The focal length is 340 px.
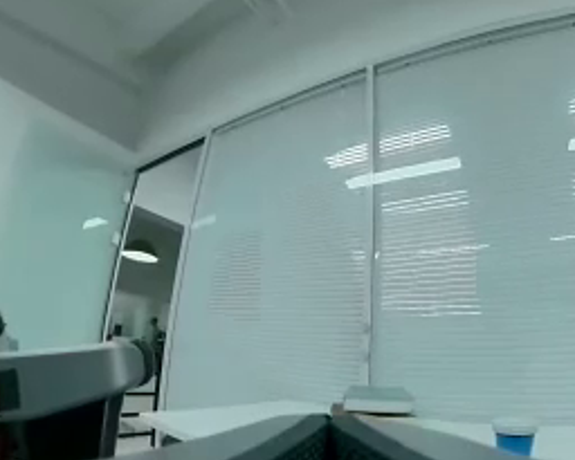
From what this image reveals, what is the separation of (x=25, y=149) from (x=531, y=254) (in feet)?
9.527

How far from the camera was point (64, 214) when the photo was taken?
2207 millimetres

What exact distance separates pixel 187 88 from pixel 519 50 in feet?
7.484

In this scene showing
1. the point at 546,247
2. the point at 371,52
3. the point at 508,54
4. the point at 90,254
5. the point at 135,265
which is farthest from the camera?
the point at 135,265

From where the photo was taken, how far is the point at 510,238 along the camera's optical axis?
0.927 m

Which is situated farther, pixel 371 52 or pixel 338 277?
pixel 371 52

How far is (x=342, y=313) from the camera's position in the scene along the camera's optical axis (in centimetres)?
120.1

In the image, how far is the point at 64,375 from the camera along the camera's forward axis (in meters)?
0.149

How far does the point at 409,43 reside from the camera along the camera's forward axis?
1.422 metres

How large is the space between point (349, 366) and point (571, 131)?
1.136m

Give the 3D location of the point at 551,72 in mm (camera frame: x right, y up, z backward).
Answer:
(984, 614, -991)

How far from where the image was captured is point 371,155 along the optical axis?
1.356 metres

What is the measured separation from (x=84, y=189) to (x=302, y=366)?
2.069 m

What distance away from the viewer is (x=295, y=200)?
4.982ft

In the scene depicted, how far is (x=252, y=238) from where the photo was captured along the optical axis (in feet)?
5.226

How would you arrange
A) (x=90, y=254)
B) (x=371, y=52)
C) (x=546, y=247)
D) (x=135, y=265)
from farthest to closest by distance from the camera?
(x=135, y=265) → (x=90, y=254) → (x=371, y=52) → (x=546, y=247)

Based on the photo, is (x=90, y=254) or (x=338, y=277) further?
(x=90, y=254)

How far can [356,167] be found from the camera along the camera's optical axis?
1.391 m

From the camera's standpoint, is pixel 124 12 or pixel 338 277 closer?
pixel 338 277

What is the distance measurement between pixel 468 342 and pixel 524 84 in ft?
3.237

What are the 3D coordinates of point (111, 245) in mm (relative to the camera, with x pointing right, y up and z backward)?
(-1304, -112, -2411)

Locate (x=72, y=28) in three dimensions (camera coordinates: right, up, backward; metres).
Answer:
(-1.829, 1.663, -2.409)

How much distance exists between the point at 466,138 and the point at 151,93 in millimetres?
2754
